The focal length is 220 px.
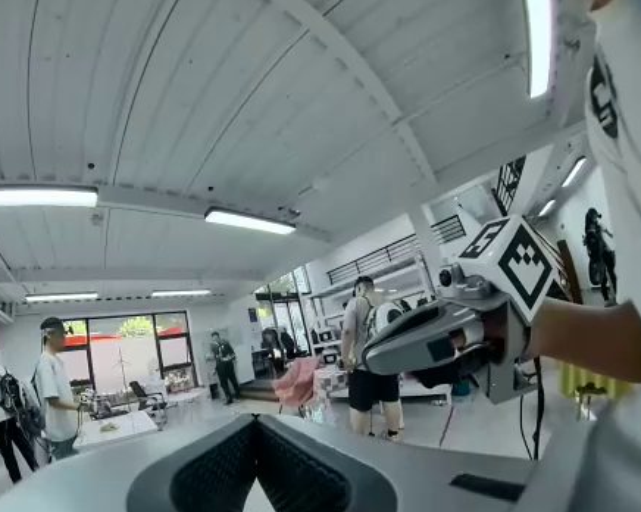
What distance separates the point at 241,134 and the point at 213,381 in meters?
4.929

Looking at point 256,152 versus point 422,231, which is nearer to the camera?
point 256,152

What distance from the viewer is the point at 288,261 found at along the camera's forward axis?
15.308 ft

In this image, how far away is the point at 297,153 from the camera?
7.179 ft

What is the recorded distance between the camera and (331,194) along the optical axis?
10.100 feet

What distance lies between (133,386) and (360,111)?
518.8 centimetres

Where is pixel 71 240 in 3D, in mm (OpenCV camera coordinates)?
(-2886, -380, 1638)

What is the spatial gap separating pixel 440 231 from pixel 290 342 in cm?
690.8

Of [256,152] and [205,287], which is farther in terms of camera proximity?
[205,287]

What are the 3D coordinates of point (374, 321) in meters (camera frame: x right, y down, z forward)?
(0.477, 0.545, 1.892)

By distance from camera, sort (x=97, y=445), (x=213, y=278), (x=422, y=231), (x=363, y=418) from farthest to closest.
(x=213, y=278) > (x=422, y=231) > (x=363, y=418) > (x=97, y=445)

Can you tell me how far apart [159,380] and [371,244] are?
791.3cm

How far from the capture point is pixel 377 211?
12.273ft

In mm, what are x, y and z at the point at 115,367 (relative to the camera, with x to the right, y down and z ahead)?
(-4296, 2240, 2991)

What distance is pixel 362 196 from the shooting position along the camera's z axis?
10.974 ft

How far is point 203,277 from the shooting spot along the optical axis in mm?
3841

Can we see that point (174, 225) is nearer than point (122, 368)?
Yes

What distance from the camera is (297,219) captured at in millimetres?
3409

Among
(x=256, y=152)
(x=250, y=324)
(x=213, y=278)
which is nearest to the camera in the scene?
(x=256, y=152)

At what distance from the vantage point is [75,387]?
2.163 m

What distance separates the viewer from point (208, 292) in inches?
165.36

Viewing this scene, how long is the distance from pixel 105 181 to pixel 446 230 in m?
9.567

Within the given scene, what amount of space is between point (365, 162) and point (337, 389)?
2506 millimetres
